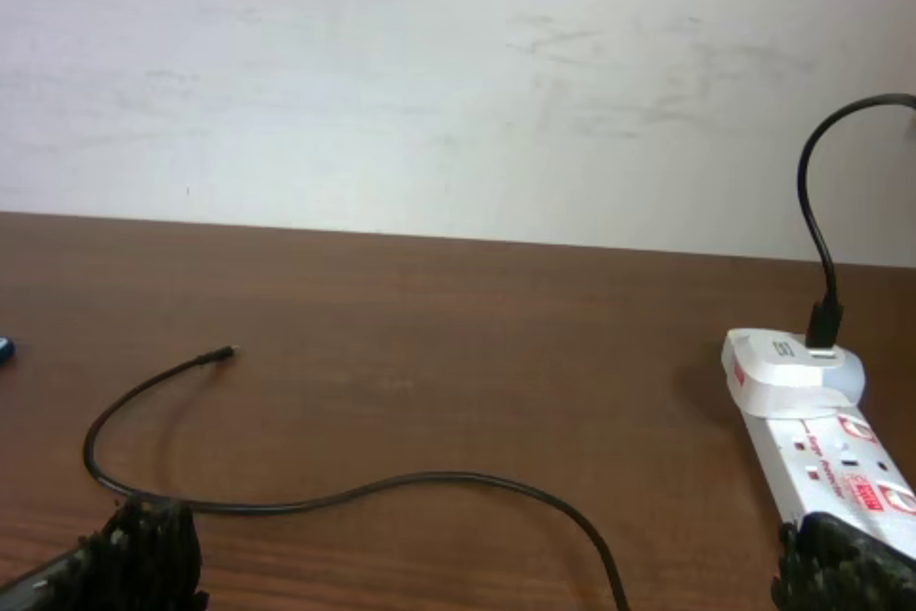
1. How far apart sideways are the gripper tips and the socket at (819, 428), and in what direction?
0.177 metres to the right
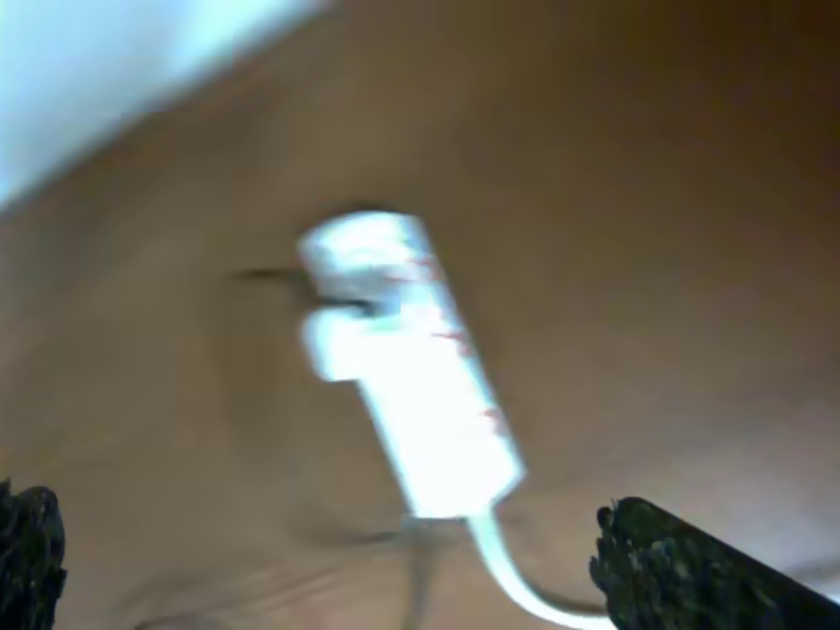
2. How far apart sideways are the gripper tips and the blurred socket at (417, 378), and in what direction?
0.049 metres to the right
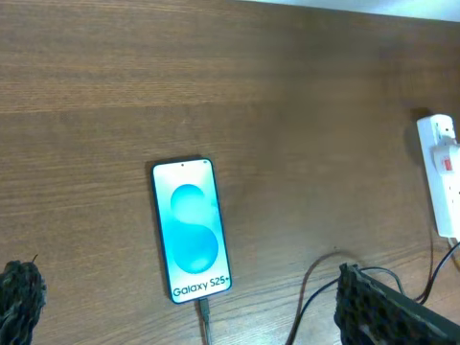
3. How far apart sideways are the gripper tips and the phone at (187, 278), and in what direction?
0.009 metres to the left
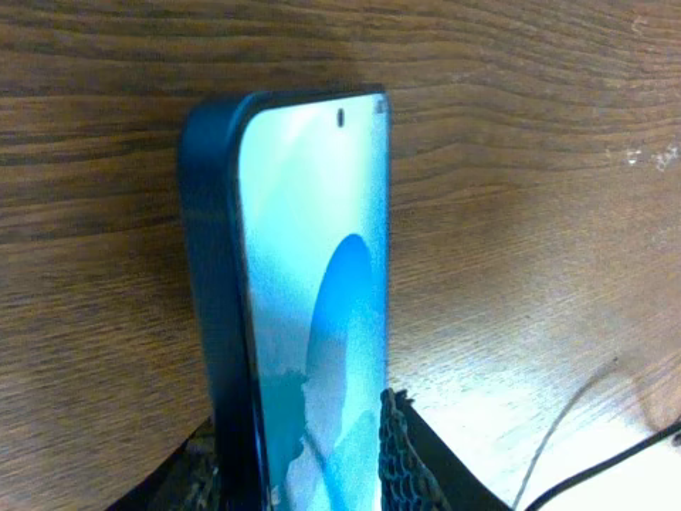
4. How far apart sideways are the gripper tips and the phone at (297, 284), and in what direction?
0.004 metres to the left
